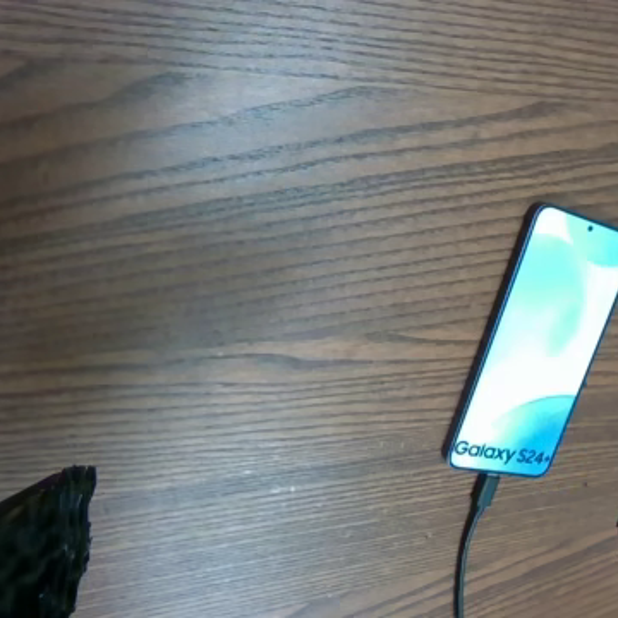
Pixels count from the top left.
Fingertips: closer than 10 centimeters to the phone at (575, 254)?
nope
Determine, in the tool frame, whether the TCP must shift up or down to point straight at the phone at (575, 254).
down
